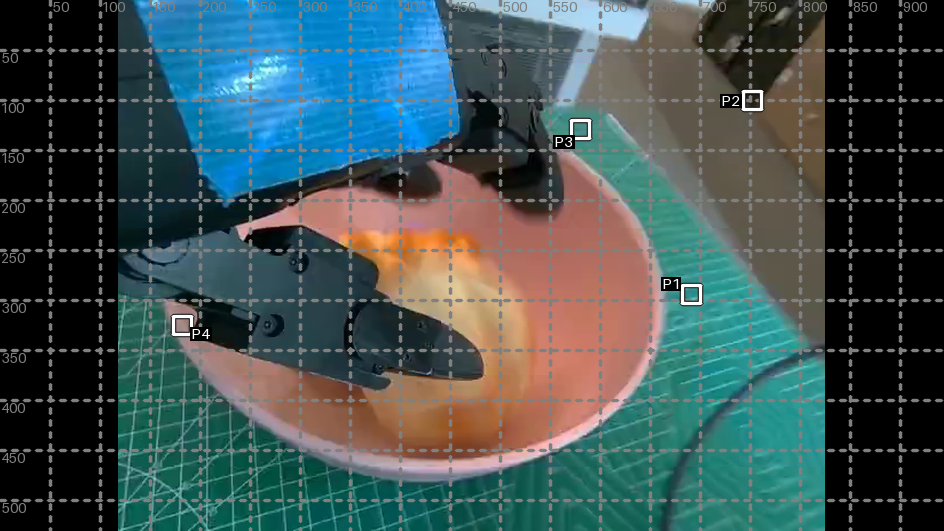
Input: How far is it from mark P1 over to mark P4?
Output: roughly 327 mm
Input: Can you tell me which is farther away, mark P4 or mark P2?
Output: Mark P2.
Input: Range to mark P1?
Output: I'd estimate 340 mm.
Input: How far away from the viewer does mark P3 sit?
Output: Its depth is about 465 mm.
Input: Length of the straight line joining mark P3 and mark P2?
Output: Roughly 2312 mm.
